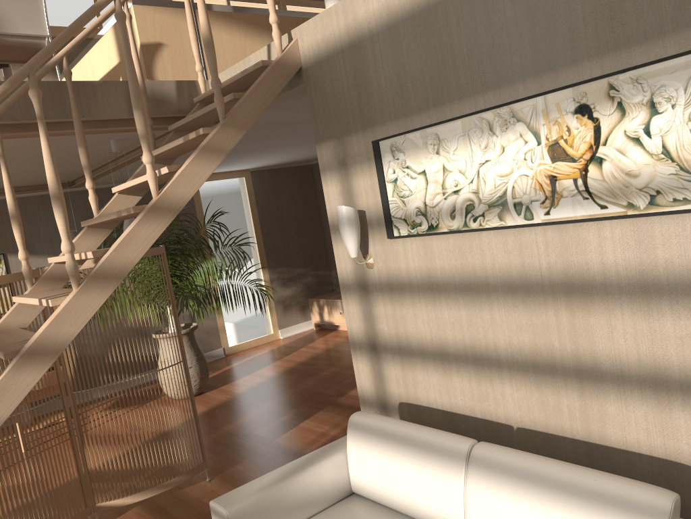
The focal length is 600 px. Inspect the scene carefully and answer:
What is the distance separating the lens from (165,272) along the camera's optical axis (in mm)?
3957

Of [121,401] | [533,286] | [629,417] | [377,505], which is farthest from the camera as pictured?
[121,401]

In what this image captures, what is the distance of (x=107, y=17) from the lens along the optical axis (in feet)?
11.7

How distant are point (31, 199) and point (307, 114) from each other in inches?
151

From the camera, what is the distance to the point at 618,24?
196cm

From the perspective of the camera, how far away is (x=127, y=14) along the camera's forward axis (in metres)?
3.64

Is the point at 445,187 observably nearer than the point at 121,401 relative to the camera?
Yes

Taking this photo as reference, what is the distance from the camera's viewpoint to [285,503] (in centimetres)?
257

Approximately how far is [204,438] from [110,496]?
37.8 inches

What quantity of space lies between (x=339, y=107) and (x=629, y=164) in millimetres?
1554

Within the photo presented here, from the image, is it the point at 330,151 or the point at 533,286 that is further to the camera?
the point at 330,151

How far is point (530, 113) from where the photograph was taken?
7.40 ft

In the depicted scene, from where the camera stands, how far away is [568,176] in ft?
7.16

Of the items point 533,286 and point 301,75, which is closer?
point 533,286

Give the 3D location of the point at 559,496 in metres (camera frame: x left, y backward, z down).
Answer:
(-0.70, -1.94, 0.77)

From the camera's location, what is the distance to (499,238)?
2490mm

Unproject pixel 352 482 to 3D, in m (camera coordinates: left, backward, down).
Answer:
(-0.03, -2.76, 1.02)

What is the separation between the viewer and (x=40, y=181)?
20.6 feet

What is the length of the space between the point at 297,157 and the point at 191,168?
486 centimetres

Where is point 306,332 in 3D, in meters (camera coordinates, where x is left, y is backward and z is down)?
(0.56, -8.55, 1.05)

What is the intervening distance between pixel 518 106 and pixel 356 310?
1474mm

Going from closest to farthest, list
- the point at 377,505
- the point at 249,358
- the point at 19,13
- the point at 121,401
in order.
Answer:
the point at 377,505, the point at 19,13, the point at 121,401, the point at 249,358

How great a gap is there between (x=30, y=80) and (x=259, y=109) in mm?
1067
